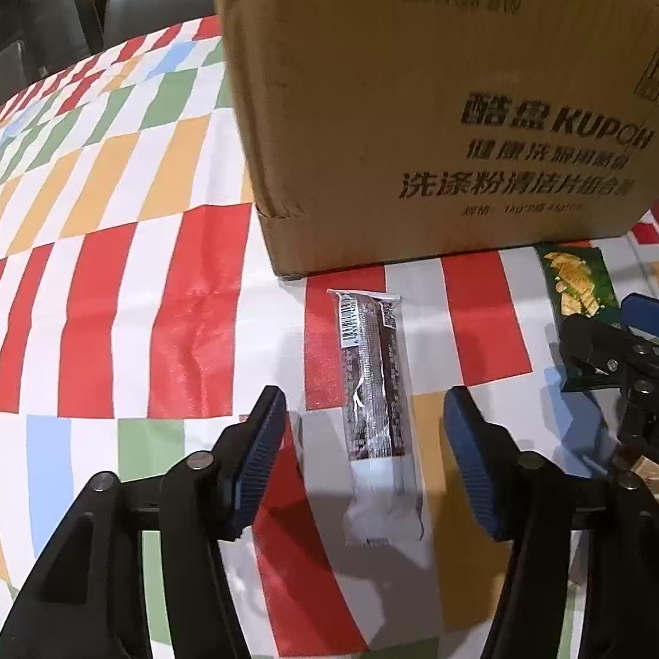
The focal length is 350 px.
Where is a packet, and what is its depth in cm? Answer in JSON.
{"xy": [383, 512], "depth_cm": 10.8}
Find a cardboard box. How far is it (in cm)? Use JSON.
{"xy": [443, 82], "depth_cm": 8.3}
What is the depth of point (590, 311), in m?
0.15
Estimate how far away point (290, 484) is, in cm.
12.3
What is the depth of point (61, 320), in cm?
14.4
